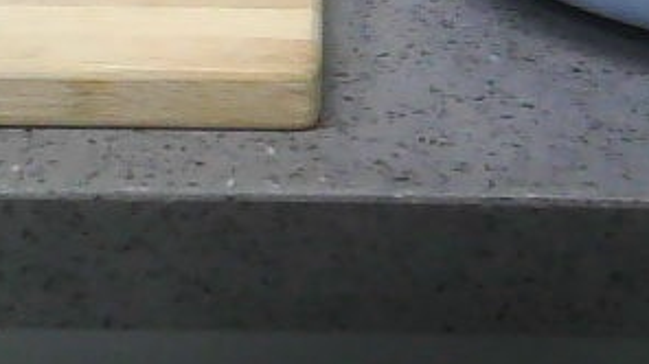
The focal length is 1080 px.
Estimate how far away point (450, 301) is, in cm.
25.3
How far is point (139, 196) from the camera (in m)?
0.245
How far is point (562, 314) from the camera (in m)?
0.254
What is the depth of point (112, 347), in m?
0.284
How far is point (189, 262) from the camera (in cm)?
24.9
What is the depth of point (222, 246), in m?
0.248
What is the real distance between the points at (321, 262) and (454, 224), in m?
0.032
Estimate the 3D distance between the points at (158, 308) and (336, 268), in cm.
4.3
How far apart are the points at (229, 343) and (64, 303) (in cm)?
5.0
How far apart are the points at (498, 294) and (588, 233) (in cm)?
2.6
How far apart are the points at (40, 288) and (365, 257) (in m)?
0.076
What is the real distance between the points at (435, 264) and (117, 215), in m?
0.074
